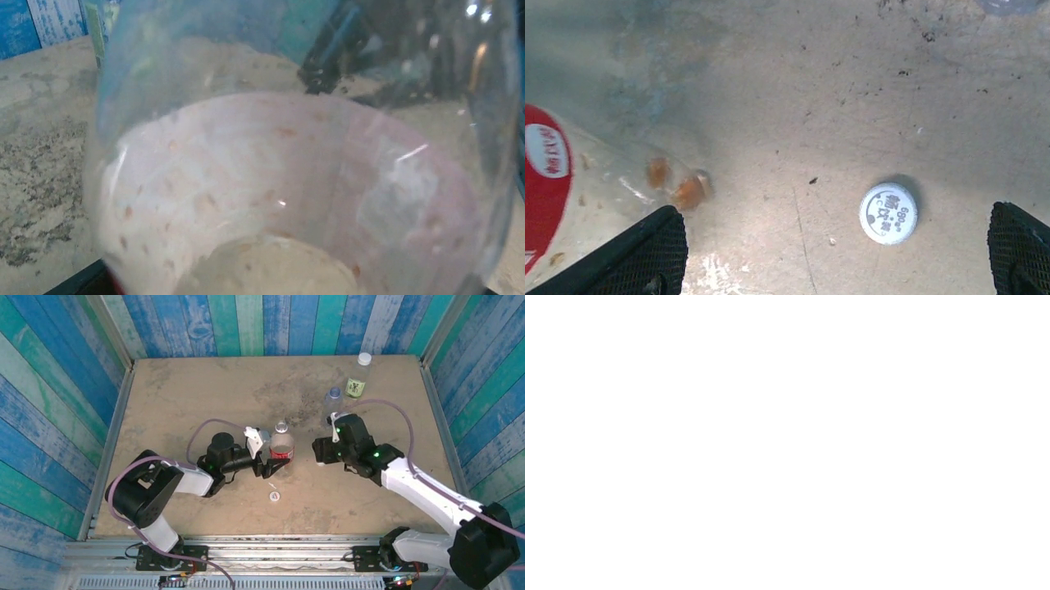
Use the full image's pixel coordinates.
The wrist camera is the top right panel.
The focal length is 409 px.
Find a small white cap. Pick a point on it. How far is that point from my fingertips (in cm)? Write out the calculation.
Where the fingertips would meet: at (836, 226), depth ≈ 9.6 cm
Small white cap: at (889, 213), depth ≈ 20.2 cm
Forward = object depth − fingertip depth = 20.2 − 9.6 = 10.6 cm
Right of the fingertips ≈ 2.8 cm
Down from the fingertips ≈ 3.0 cm
Distance = √(forward² + right² + down²) = √(10.6² + 2.8² + 3.0²) = 11.4 cm
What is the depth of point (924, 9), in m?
0.241
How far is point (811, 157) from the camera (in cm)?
23.0
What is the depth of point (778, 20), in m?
0.257
